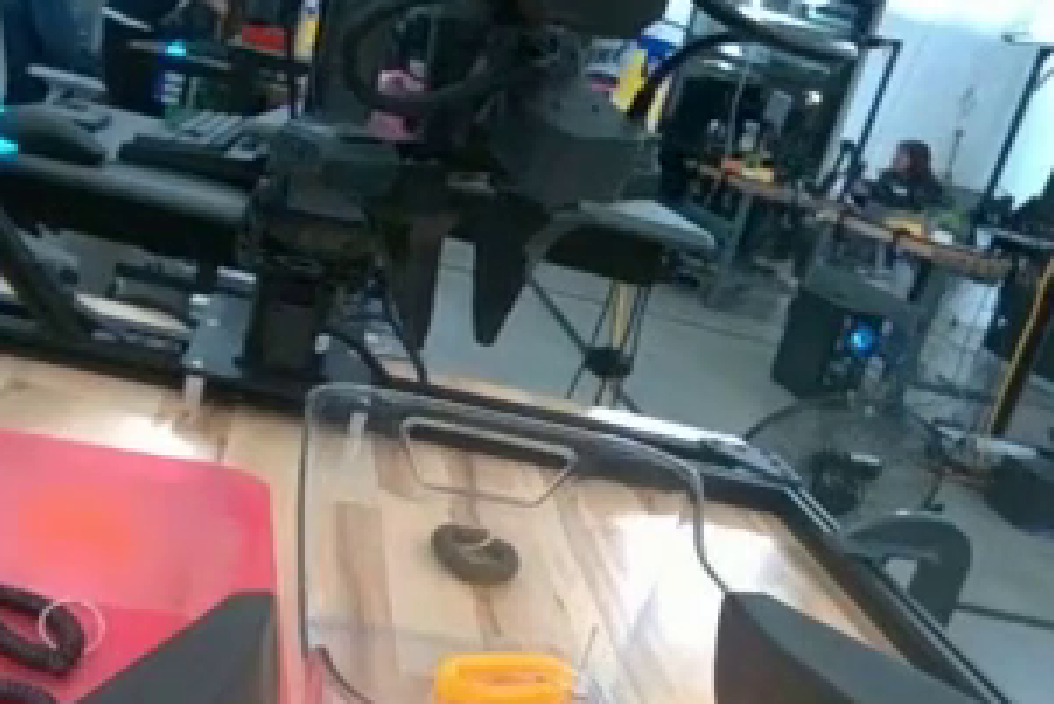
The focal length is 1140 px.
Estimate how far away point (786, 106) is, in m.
4.839
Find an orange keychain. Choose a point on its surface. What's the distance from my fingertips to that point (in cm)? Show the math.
Where the fingertips would meet: at (519, 640), depth ≈ 10.9 cm
Orange keychain: at (491, 681), depth ≈ 47.5 cm
Ahead = object depth - fingertip depth = 47.5 - 10.9 = 36.6 cm
Right of the fingertips ≈ 2.4 cm
Down from the fingertips ≈ 7.9 cm
Straight-line distance = √(ahead² + right² + down²) = √(36.6² + 2.4² + 7.9²) = 37.5 cm
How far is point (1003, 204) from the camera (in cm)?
477.4
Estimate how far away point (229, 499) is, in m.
0.452
